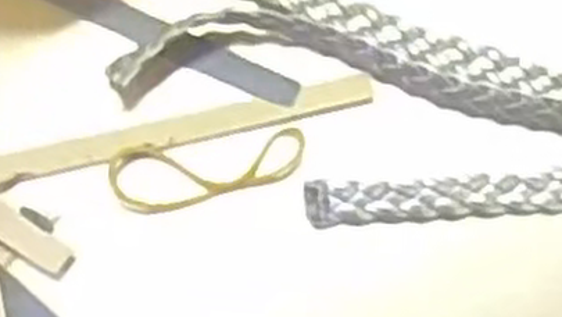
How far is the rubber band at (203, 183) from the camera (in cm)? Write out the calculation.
Edge pixels: (107, 182), (303, 156)
Real span ≈ 5.5 cm
Span in the image = √((303 - 107)² + (182 - 156)²) = 198 px
Focal length ≈ 1070 px
Distance from the camera = focal length · real span / span in the image = 1070 · 5.5 / 198 = 29.7 cm
